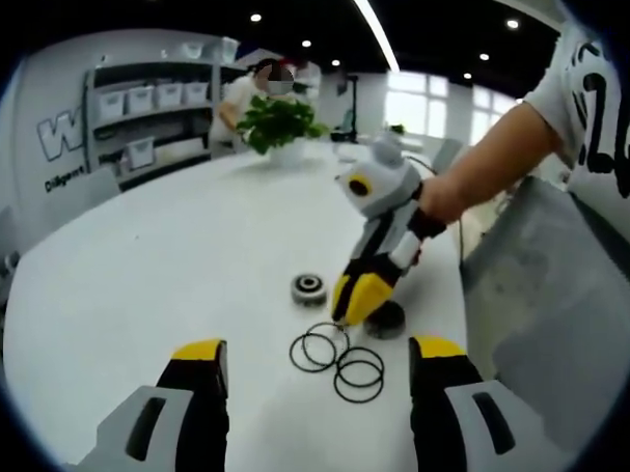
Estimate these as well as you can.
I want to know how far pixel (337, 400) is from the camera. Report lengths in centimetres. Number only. 14.3
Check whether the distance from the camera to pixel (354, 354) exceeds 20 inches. No.
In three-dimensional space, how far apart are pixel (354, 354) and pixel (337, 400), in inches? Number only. 2.0
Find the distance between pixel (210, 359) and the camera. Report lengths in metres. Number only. 0.080
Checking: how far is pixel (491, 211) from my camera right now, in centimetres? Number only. 262.4
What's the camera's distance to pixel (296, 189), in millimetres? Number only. 608
